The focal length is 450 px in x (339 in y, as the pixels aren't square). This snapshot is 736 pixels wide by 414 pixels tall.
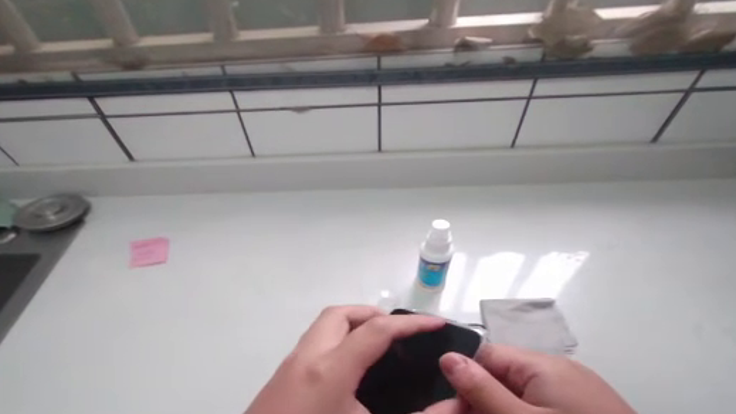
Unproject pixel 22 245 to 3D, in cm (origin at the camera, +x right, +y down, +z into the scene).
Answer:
(-40.9, 6.1, 50.4)

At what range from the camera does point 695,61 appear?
1.516 ft

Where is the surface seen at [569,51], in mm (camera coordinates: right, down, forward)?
(178, -183, 445)

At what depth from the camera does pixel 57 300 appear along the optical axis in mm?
584

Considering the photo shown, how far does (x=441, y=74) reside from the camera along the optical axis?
0.462m

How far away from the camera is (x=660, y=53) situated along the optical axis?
0.451 meters

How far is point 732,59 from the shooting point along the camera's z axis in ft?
1.520

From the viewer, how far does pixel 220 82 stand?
18.32 inches

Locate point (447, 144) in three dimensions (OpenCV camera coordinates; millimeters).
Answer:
(87, -91, 536)

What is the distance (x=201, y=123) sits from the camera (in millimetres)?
509

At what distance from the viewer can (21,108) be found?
0.486 metres

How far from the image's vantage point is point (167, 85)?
0.466 meters
